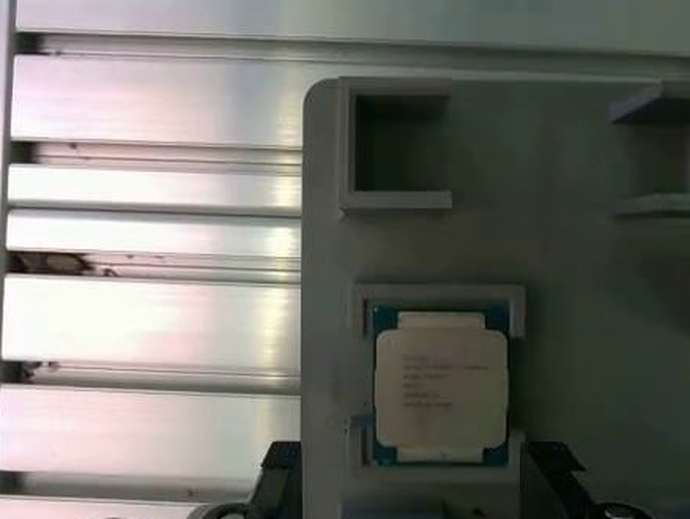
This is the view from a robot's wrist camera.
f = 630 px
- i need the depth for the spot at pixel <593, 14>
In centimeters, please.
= 22
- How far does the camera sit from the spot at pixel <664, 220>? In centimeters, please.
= 21
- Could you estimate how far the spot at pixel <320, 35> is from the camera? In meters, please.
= 0.22
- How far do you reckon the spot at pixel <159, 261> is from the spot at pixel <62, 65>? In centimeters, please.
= 8
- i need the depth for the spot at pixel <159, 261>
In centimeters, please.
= 23
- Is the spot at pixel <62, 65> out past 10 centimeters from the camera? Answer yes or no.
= yes
